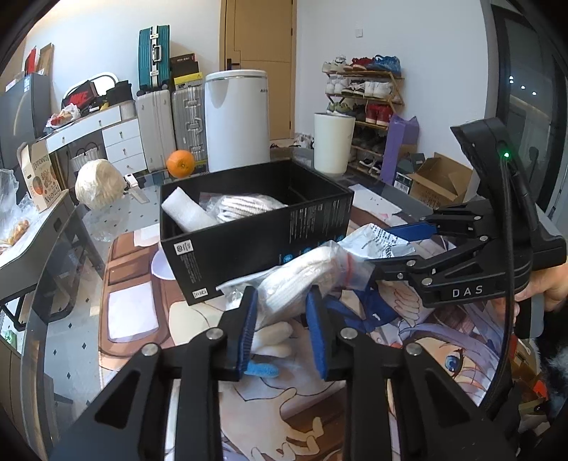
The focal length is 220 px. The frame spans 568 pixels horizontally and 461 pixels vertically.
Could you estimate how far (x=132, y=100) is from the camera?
3.970 feet

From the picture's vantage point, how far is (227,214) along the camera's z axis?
0.555 feet

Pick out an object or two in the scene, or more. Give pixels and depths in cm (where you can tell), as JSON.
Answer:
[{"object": "foam roll", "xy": [186, 211], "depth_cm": 16.6}, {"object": "white appliance", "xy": [237, 120], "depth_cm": 37.1}, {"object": "black box", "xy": [249, 233], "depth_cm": 16.5}, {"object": "shoe rack", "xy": [365, 103], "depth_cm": 142.0}, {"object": "cabbage-like ball", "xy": [97, 183]}, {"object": "white cylinder", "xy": [334, 141], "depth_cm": 38.0}]

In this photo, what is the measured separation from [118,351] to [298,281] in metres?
0.166

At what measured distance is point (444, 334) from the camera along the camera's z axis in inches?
5.69

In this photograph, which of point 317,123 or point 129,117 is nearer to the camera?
point 317,123

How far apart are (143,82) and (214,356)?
1990mm

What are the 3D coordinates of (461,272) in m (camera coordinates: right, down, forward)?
(0.108, 0.023, 0.098)

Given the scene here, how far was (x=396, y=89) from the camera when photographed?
3.749ft

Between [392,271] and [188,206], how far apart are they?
0.556ft

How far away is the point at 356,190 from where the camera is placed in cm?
37.3

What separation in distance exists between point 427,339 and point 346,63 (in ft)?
6.450

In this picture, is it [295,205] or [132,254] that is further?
[132,254]

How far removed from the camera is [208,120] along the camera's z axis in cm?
38.2

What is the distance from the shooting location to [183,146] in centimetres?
162.2

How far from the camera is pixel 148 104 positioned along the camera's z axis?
1.250 meters

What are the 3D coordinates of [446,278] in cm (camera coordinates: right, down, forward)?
(9.8, 2.6, 10.2)

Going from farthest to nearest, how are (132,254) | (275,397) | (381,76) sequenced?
1. (381,76)
2. (132,254)
3. (275,397)
